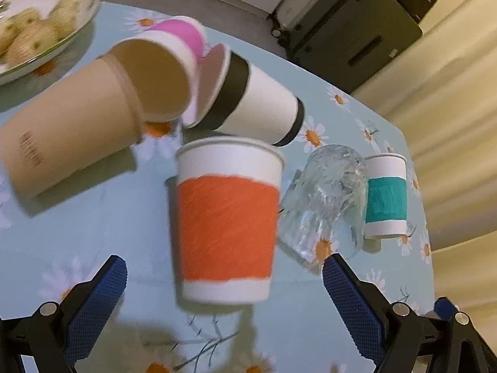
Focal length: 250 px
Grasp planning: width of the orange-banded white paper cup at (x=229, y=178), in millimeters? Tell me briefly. Width-wise, the orange-banded white paper cup at (x=229, y=178) comes in at 60 mm.
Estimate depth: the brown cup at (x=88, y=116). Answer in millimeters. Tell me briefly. Relative to the camera, the brown cup at (x=88, y=116) sits at a depth of 113 mm.
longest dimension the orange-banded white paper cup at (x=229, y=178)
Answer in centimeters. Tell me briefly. The longest visible dimension of the orange-banded white paper cup at (x=229, y=178) is 9.6 cm.
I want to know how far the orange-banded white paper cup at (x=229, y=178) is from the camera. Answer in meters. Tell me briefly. The camera is separated from the orange-banded white paper cup at (x=229, y=178) by 0.139 m.
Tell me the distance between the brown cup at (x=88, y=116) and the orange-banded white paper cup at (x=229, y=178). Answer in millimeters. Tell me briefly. The brown cup at (x=88, y=116) and the orange-banded white paper cup at (x=229, y=178) are 86 mm apart.
